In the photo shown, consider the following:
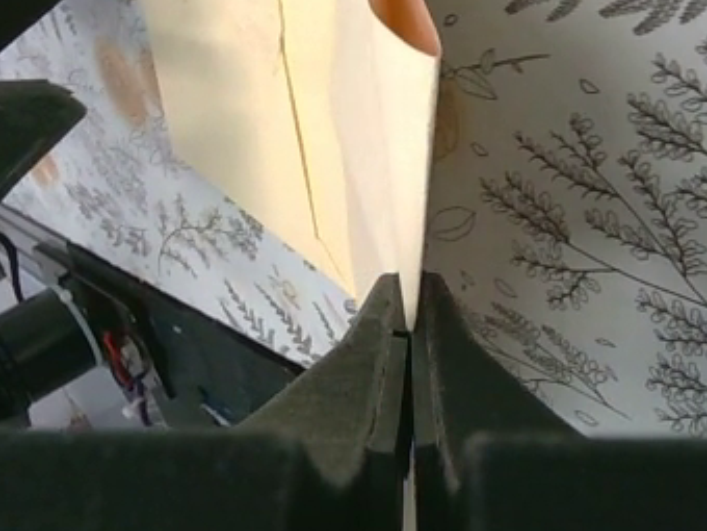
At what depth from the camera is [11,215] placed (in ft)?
2.198

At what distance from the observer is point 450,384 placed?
3.74 inches

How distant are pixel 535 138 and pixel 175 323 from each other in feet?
1.033

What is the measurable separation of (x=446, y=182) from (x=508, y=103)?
0.112 feet

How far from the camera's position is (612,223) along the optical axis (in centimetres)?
15.9

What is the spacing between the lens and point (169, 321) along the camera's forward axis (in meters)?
0.451

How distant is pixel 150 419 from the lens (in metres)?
0.603

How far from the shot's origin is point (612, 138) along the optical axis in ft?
0.487

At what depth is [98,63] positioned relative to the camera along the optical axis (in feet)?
1.137

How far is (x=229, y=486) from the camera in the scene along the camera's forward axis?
34 millimetres

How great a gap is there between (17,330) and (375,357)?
47.8cm

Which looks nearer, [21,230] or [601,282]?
[601,282]

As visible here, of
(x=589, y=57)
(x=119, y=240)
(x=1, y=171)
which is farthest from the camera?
(x=119, y=240)

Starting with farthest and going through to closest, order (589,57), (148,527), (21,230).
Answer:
(21,230), (589,57), (148,527)

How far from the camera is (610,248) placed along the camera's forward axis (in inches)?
6.42

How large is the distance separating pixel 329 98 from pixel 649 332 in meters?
0.103

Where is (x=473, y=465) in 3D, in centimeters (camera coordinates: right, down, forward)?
(0.6, 1.0, 4.0)

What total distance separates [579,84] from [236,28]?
0.408 ft

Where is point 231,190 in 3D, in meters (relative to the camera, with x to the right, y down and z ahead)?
(-0.043, -0.027, 0.296)

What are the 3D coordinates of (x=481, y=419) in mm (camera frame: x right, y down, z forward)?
(13, 16, 86)

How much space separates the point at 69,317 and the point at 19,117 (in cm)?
35.3

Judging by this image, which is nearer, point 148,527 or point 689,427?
point 148,527

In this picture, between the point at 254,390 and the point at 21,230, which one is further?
the point at 21,230
